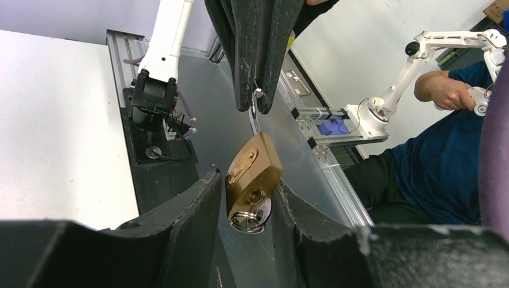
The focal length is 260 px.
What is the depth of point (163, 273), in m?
0.060
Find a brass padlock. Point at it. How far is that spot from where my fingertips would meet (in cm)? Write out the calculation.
Where the fingertips would meet: at (244, 176), depth ≈ 14.9 cm
Brass padlock: at (255, 171), depth ≈ 12.0 cm
Forward = object depth − fingertip depth = 12.0 − 14.9 = -2.9 cm
Right of the fingertips ≈ 0.6 cm
Down from the fingertips ≈ -0.6 cm
Straight-line distance = √(forward² + right² + down²) = √((-2.9)² + 0.6² + (-0.6)²) = 3.0 cm
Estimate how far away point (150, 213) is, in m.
0.086
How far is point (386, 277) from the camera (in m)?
0.029
